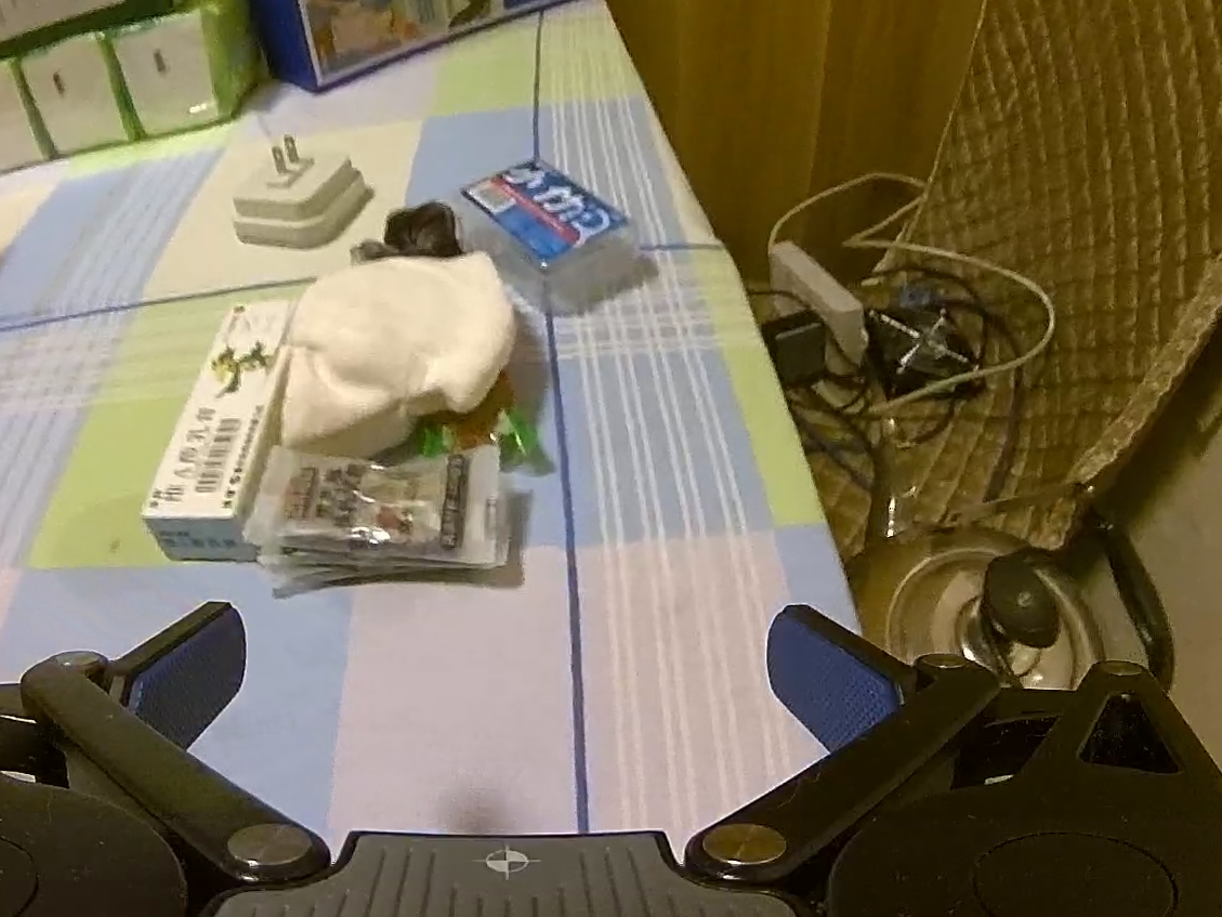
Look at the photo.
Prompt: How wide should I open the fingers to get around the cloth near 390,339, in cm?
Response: 8.4 cm

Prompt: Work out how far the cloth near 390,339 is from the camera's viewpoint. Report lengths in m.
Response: 0.301 m

